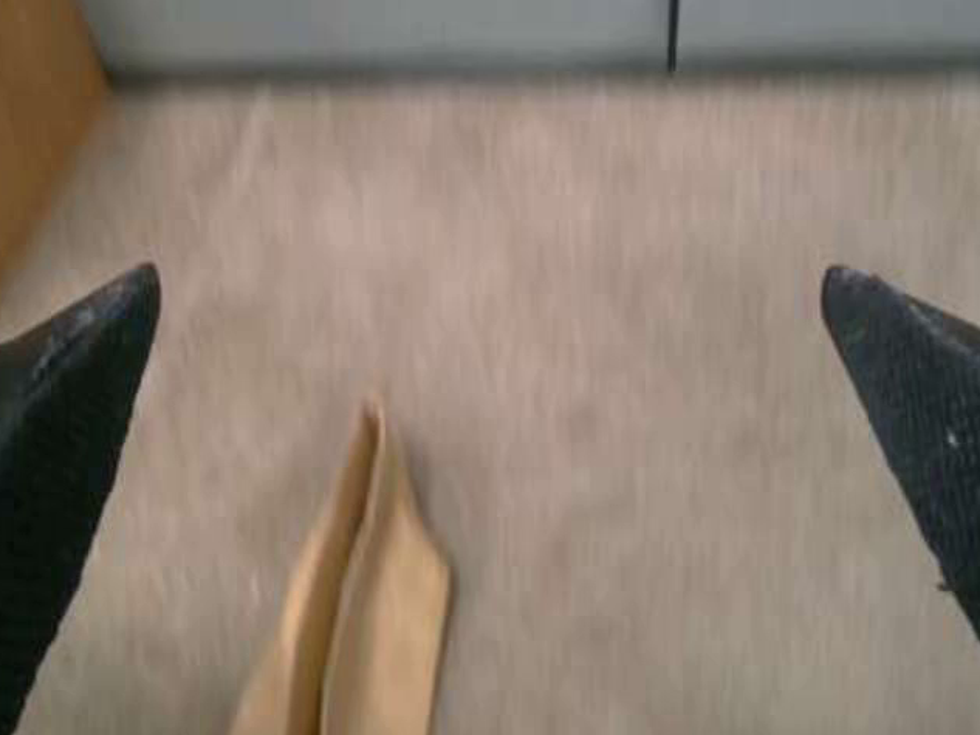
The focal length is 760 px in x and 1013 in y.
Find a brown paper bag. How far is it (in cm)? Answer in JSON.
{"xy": [353, 636], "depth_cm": 39.9}
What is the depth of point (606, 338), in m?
0.491
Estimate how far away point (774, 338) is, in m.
0.467
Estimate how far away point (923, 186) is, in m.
0.514
